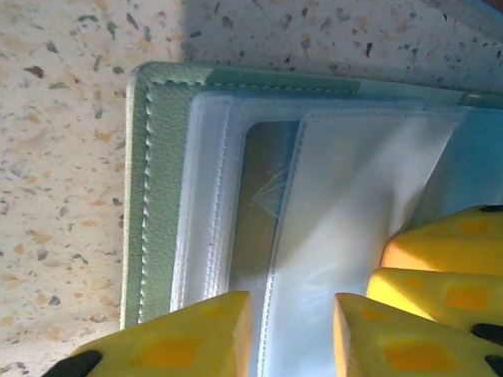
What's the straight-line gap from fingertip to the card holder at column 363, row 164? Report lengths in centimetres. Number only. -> 4.4
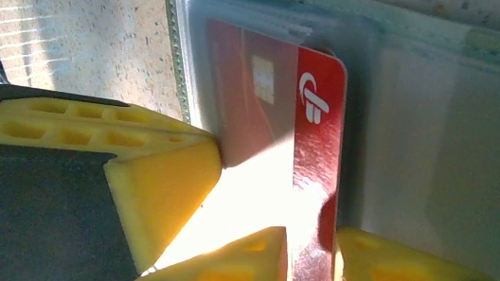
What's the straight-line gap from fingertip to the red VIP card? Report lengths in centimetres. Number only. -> 4.0
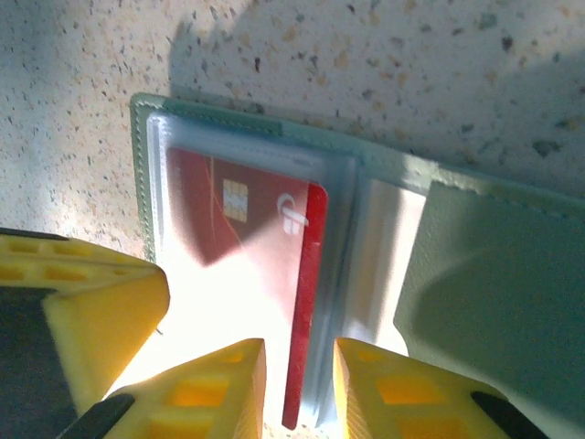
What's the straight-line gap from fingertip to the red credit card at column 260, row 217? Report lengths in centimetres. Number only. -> 3.8
